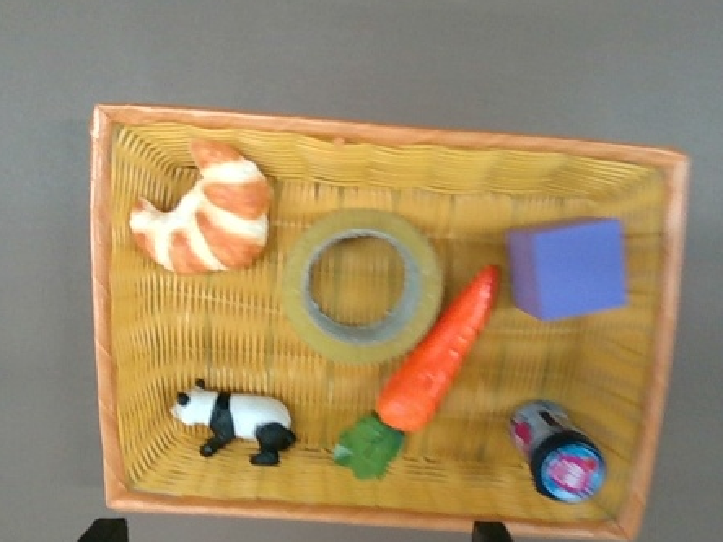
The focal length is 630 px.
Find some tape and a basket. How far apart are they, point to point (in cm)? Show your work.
Tape: pixel (372, 342), depth ≈ 45.2 cm
Basket: pixel (168, 329), depth ≈ 49.1 cm
Difference across the image ≈ 15.7 cm
Depth difference = 49.1 - 45.2 = 3.9 cm
Distance = sqrt(difference across the image^2 + depth difference^2) = sqrt(15.7^2 + 3.9^2) = 16.2 cm
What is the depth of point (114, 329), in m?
0.446
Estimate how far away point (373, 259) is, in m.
0.488
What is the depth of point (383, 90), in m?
0.466
